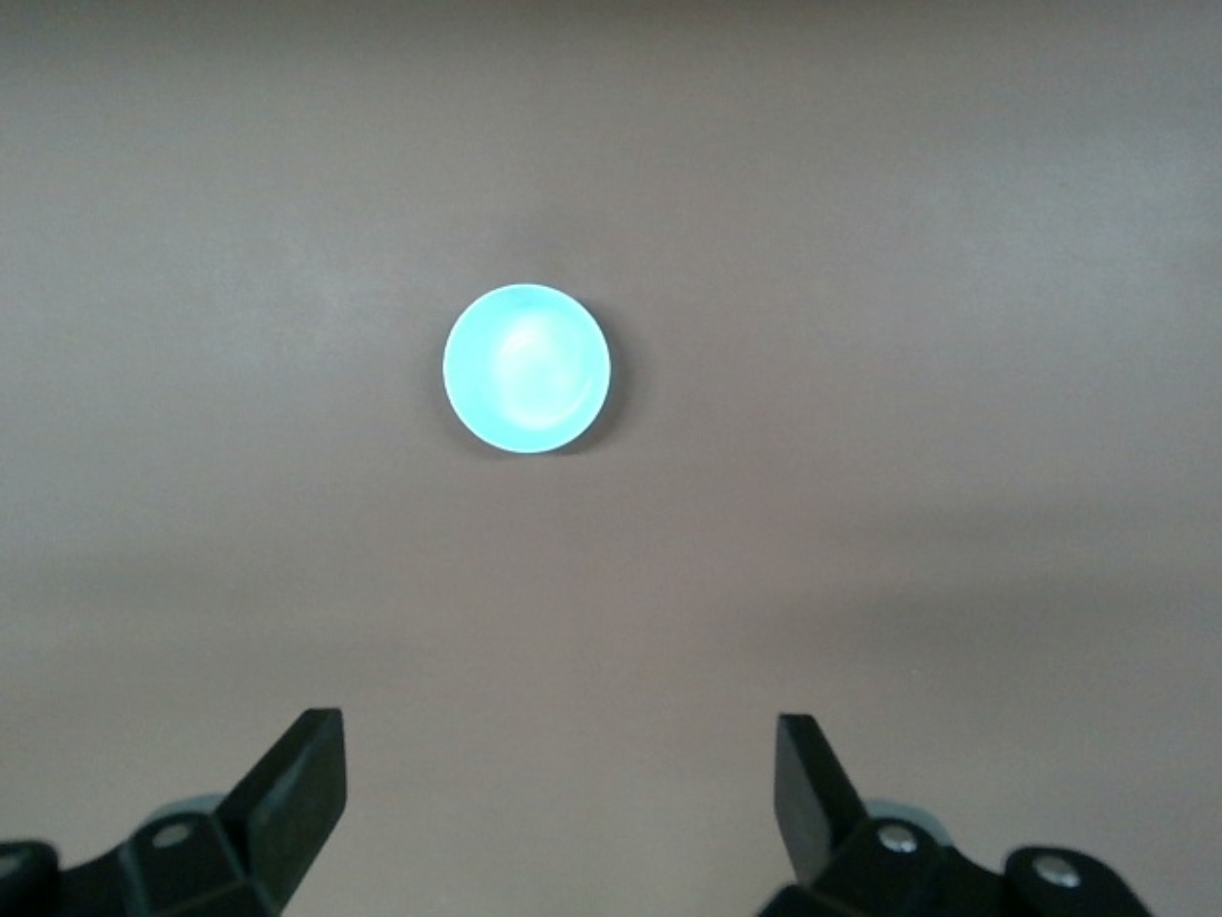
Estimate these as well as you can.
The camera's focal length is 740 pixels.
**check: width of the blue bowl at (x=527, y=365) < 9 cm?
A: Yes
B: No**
B

